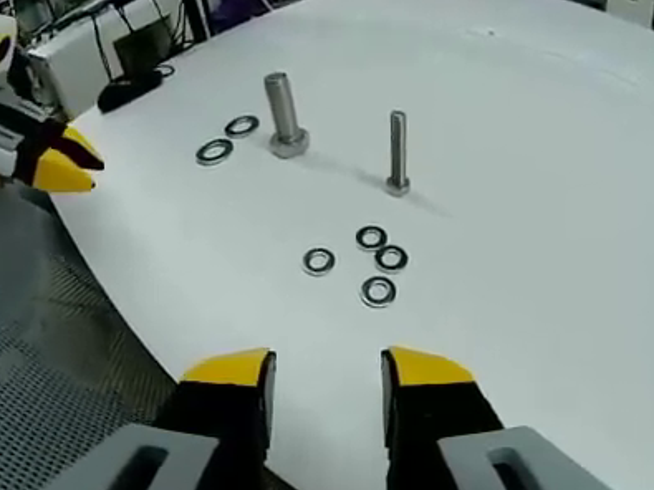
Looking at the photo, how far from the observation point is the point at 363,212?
9.19 inches

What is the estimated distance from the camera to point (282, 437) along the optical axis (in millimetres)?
149

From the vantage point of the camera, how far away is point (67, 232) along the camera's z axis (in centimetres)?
27.0

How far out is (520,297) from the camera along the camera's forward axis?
0.178 meters

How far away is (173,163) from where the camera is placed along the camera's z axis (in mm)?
303

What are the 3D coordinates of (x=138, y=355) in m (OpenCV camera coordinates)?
(-0.112, 0.070, 0.182)

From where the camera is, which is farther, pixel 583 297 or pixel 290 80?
pixel 290 80

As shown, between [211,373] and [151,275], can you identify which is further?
[151,275]

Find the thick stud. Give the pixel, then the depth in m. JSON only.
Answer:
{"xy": [285, 115], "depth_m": 0.261}

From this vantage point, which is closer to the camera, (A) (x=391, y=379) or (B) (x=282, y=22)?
(A) (x=391, y=379)

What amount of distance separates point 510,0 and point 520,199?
0.737 meters

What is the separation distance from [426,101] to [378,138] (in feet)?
0.263

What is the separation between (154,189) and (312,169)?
0.143 m

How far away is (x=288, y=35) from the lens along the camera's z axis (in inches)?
20.13

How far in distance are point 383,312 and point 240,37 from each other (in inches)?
22.93

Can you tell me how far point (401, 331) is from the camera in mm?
177

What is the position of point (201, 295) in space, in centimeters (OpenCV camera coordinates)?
(-7.7, 3.3, 20.6)

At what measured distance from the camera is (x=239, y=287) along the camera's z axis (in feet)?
0.681
